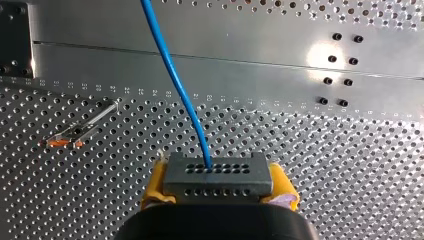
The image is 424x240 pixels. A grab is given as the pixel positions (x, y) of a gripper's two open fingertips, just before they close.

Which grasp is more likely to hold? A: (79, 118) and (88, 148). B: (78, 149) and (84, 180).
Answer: A

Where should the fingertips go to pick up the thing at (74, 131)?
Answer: [[42, 131], [108, 134]]

